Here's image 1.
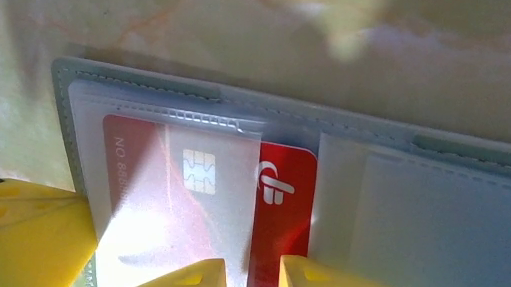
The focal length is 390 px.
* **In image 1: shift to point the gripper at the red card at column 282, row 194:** 0.6cm to the right / 2.1cm up
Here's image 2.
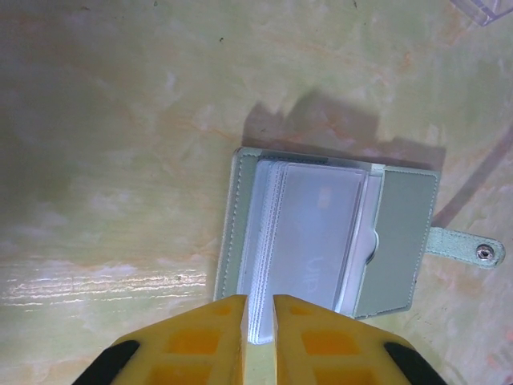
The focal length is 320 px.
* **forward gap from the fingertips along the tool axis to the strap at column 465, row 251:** 11.0cm
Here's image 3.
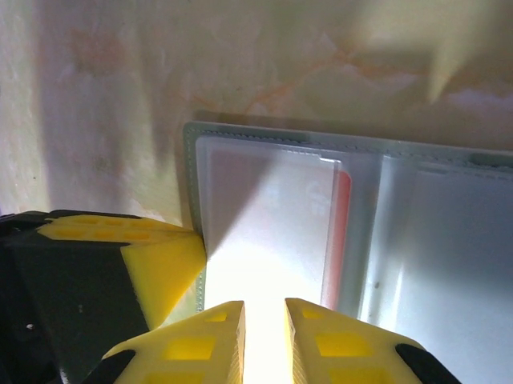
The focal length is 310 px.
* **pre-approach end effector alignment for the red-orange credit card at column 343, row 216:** 2.2cm to the right / 2.9cm up
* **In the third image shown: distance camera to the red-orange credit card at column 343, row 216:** 8.9cm
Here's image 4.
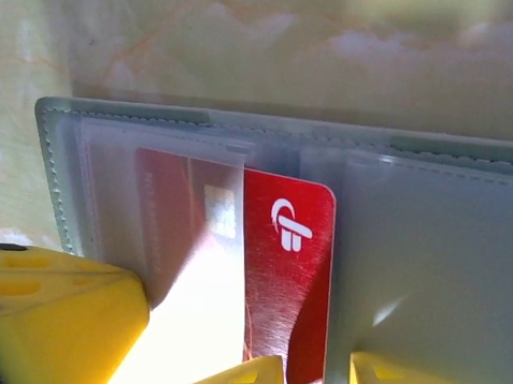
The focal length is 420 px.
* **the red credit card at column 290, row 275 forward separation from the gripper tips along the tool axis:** 1.4cm
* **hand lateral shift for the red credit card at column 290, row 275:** 0.6cm to the left
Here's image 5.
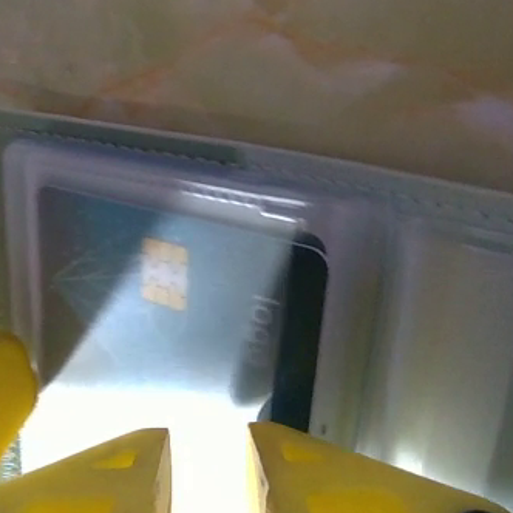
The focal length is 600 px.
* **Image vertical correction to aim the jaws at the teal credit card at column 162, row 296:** up
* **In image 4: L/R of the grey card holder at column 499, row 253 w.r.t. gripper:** right
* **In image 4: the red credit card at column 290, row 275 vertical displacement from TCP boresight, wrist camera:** 1.7cm up
